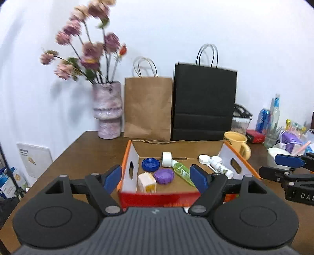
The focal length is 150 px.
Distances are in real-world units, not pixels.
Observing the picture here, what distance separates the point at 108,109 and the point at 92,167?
0.242 m

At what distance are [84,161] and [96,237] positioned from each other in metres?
0.472

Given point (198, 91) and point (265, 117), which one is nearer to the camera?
point (198, 91)

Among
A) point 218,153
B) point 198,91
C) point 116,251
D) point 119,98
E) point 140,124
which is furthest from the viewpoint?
point 140,124

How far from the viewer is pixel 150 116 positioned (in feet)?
2.018

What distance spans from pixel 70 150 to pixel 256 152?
2.567ft

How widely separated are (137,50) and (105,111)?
30.6 centimetres

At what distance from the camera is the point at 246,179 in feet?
0.271

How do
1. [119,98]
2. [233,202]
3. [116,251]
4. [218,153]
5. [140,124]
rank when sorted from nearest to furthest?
[116,251] < [233,202] < [218,153] < [119,98] < [140,124]

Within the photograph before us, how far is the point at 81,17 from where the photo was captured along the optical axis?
33.8 centimetres

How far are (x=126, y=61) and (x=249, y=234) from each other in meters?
0.684

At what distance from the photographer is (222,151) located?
479mm

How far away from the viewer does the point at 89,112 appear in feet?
2.282

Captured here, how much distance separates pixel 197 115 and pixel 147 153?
25.1 cm

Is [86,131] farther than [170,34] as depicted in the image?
Yes

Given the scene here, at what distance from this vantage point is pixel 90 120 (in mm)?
712

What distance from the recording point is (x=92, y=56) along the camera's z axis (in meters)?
0.404

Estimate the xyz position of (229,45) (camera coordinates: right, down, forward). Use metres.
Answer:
(0.351, -0.409, 0.546)

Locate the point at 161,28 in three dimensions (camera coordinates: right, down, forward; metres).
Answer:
(0.026, -0.457, 0.537)

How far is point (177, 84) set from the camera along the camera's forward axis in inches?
21.12

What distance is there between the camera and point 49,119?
712 mm

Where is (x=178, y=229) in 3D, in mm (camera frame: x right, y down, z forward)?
(9, 38, 47)
